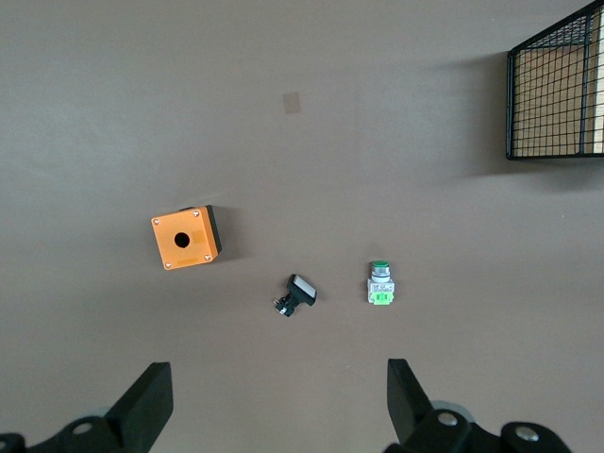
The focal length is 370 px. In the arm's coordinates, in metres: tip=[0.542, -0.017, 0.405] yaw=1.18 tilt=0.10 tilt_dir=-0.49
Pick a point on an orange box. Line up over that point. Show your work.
Orange box: at (187, 238)
Going straight down, the gripper lands at: (301, 221)
Error right in the picture: about -0.162 m
Error up in the picture: about -0.014 m
Picture right, in the arm's axes = (cos(yaw), sin(yaw)) = (cos(1.18), sin(1.18)) = (0.381, 0.925)
Picture up, in the arm's axes = (-sin(yaw), cos(yaw)) = (-0.925, 0.381)
Move = error right * picture right + error up * picture up = -0.162 * (0.381, 0.925) + (-0.014) * (-0.925, 0.381) = (-0.049, -0.155) m
Goal = tip + move = (0.542, -0.017) + (-0.049, -0.155) = (0.493, -0.172) m
Distance to move = sqrt((-0.049)^2 + (-0.155)^2) = 0.163 m
Lined up already (within 0.02 m)? 0.163 >= 0.02, so no
